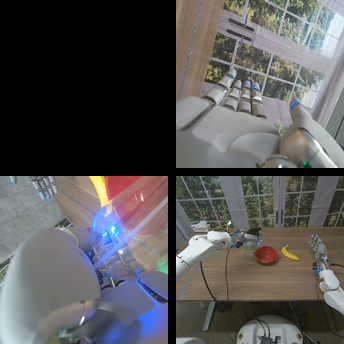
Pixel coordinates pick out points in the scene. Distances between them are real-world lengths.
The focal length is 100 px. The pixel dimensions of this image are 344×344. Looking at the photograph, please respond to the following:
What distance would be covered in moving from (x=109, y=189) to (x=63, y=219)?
0.81m

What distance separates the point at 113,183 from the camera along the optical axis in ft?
0.78

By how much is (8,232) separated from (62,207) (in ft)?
1.35

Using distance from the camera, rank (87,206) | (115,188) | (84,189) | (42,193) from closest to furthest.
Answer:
1. (115,188)
2. (42,193)
3. (84,189)
4. (87,206)

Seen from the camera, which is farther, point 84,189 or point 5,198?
point 5,198

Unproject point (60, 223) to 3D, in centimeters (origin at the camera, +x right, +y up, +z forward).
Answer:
(-19.4, 29.6, 98.6)

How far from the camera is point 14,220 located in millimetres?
843

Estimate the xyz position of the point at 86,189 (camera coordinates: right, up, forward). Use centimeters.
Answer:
(1.3, 26.1, 43.5)

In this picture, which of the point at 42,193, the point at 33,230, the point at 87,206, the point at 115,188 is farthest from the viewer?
the point at 33,230

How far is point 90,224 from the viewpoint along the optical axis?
578 millimetres

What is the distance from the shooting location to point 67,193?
2.054 ft

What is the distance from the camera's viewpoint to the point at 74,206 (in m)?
0.65

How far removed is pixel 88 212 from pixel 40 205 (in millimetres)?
503

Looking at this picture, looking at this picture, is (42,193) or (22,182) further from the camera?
(22,182)

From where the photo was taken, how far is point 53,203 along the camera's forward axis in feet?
2.94

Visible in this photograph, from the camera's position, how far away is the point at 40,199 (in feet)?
2.77

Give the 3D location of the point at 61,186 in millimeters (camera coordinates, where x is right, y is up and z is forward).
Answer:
(-120, 388, 641)

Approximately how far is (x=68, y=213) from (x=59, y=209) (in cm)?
17.2

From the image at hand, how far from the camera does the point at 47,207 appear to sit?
89.3 centimetres

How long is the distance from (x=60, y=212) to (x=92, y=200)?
59.6 cm

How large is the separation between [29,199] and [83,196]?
0.50m

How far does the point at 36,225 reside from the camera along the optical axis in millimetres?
928

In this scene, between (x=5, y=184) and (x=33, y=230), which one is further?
(x=33, y=230)
